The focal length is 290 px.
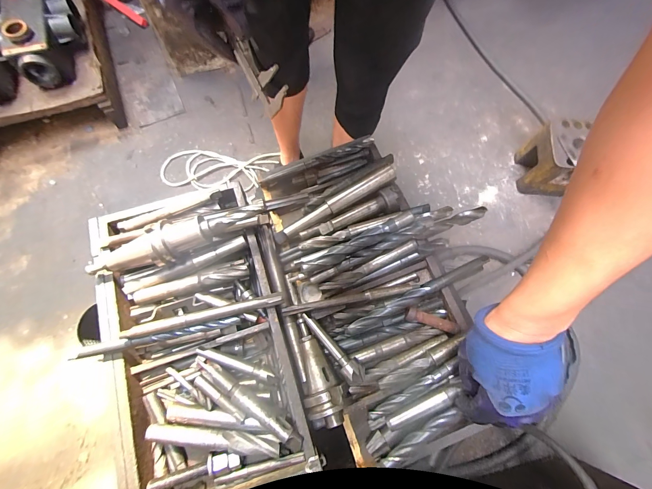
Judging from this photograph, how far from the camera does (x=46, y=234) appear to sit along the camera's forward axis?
2.953ft

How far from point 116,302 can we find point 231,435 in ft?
0.786

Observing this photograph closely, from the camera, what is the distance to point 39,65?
87.6cm

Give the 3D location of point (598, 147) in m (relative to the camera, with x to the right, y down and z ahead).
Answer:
(0.191, -0.068, 0.205)

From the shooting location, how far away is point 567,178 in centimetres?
86.0

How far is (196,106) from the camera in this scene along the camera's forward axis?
41.45 inches

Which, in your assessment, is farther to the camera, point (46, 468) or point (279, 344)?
point (46, 468)

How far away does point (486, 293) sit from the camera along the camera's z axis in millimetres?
911

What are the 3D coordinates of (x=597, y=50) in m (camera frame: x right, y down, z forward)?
(1.111, -0.791, 1.196)

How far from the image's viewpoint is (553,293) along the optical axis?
0.240m

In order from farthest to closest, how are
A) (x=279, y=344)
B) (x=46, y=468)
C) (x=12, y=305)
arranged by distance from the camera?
(x=12, y=305)
(x=46, y=468)
(x=279, y=344)

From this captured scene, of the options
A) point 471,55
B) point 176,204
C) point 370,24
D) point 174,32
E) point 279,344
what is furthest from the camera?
point 471,55

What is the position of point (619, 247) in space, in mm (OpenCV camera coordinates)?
(203, 2, 203)

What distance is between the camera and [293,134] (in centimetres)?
83.3

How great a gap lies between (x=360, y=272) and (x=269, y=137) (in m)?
0.805

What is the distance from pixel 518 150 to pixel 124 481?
50.23 inches

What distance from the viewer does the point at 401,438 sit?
383 millimetres

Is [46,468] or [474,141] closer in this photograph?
[46,468]

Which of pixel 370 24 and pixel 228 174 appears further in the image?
pixel 228 174

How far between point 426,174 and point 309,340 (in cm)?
79.3

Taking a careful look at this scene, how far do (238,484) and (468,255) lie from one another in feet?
2.722

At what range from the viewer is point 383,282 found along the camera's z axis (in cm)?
44.8

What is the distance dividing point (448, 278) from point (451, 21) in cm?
123.9
